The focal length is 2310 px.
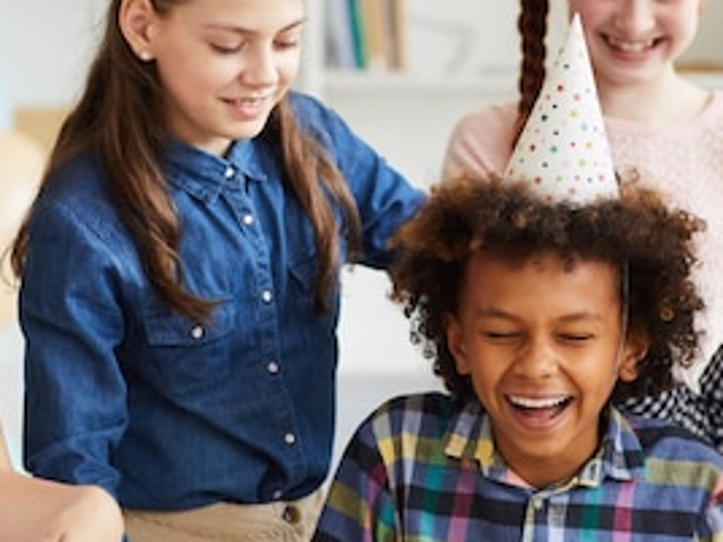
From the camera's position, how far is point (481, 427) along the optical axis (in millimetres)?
1935

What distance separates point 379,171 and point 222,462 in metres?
0.37

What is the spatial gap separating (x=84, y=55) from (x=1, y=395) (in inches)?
23.8

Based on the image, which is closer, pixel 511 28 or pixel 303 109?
pixel 303 109

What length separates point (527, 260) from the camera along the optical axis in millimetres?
1913

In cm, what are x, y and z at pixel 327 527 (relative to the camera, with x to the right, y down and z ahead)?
(-3, 21, 192)

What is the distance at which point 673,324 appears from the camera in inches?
77.9

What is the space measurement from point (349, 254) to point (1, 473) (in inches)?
19.6

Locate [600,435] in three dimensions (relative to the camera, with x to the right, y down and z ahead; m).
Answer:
(0.20, 0.14, 1.94)

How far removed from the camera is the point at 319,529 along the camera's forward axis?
1.92 m

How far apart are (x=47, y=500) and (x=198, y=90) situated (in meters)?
0.44

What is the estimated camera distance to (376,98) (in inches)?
158

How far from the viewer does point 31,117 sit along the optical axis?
4.07 metres

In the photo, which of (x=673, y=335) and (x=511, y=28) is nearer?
(x=673, y=335)

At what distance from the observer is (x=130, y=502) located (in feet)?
6.81

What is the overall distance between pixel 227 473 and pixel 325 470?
11 cm

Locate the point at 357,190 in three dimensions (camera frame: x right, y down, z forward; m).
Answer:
(0.00, -0.08, 2.25)

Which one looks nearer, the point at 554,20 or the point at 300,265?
the point at 300,265

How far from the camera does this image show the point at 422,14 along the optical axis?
4012 mm

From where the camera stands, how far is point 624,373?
1.97 metres

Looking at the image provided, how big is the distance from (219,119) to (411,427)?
319mm
